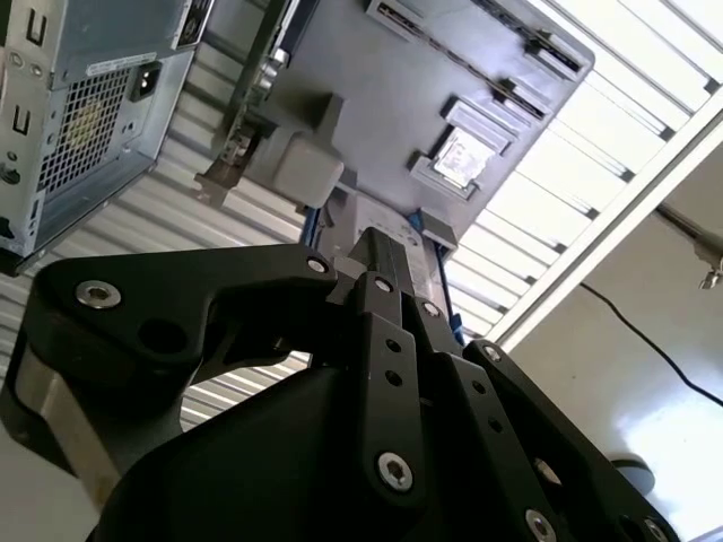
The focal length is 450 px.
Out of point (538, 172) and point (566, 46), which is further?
point (538, 172)

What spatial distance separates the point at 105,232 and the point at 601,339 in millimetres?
1548

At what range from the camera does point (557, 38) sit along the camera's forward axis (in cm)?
28.8

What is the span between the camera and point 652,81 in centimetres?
32.5

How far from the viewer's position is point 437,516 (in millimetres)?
68

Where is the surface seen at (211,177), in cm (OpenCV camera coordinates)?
(-8.1, -5.0, 24.3)

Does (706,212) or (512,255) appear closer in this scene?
(512,255)

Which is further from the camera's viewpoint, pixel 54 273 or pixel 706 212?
pixel 706 212

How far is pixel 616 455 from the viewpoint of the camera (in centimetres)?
183.1

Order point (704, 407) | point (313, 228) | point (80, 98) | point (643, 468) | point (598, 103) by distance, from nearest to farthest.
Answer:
1. point (80, 98)
2. point (313, 228)
3. point (598, 103)
4. point (704, 407)
5. point (643, 468)

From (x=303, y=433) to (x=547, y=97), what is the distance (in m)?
0.33

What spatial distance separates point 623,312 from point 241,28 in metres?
1.50

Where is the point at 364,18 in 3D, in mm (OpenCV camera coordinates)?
(3, -170, 300)

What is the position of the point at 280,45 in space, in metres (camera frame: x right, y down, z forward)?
(-0.044, -0.125, 0.246)

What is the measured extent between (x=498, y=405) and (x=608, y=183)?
0.34 metres

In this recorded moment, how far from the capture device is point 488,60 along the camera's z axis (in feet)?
1.02

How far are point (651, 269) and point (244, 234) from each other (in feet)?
4.51

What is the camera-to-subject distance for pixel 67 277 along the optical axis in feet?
0.23

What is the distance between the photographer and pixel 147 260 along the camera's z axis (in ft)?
0.27

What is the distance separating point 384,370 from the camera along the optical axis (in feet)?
0.27

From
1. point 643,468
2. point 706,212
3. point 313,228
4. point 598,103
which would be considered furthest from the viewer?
point 643,468

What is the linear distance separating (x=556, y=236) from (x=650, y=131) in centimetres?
10.6

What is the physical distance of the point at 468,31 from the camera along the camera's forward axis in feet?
0.99
